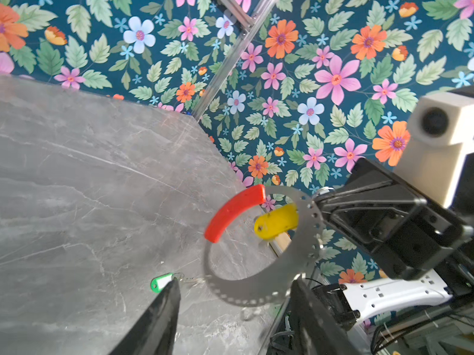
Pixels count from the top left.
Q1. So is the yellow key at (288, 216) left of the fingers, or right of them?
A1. Right, I think.

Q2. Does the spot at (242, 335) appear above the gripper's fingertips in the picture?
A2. No.

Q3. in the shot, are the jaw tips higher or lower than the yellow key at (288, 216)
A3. The jaw tips are lower in the shot.

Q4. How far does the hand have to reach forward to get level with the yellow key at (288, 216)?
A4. Still 7.9 cm.

